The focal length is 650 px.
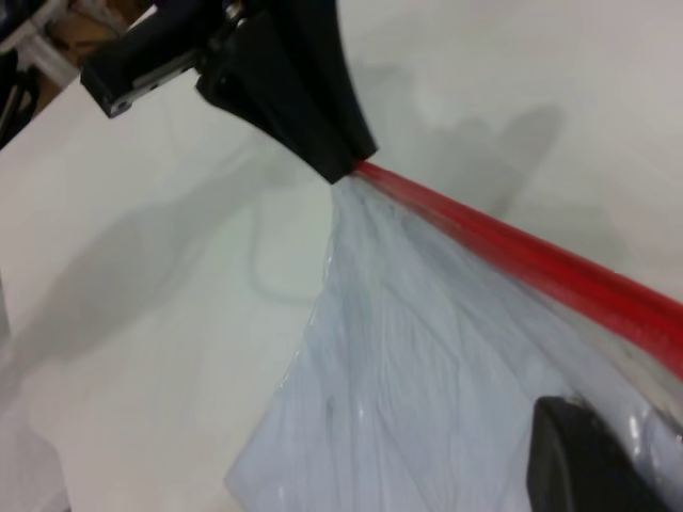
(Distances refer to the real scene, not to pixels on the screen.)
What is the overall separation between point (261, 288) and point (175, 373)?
0.293 ft

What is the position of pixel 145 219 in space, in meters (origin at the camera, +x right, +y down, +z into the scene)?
(-0.171, -0.038, 0.585)

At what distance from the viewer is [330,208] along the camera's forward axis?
0.47 meters

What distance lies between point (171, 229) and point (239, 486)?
24.3 centimetres

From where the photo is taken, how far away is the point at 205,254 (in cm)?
52.2

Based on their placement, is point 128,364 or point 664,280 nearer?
point 664,280

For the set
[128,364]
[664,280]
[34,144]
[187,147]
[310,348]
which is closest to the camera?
[664,280]

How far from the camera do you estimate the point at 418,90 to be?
488mm

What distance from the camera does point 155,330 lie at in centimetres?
51.0

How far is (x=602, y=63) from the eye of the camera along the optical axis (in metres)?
0.42

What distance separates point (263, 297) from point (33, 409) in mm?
226

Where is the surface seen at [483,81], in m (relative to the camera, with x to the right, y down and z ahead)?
(0.105, -0.128, 0.462)

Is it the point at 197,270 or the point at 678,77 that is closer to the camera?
the point at 678,77

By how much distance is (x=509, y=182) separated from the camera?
1.351 feet

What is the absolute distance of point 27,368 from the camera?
56.8cm

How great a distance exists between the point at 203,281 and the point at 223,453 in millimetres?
143

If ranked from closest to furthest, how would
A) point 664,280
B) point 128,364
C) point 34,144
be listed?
1. point 664,280
2. point 128,364
3. point 34,144

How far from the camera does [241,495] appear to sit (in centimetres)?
39.9

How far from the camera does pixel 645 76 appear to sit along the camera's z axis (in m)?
0.40

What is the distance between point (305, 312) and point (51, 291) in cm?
29.1

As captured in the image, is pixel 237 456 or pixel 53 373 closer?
pixel 237 456

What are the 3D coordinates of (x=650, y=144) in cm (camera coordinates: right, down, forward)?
(18.0, -6.7, 37.4)
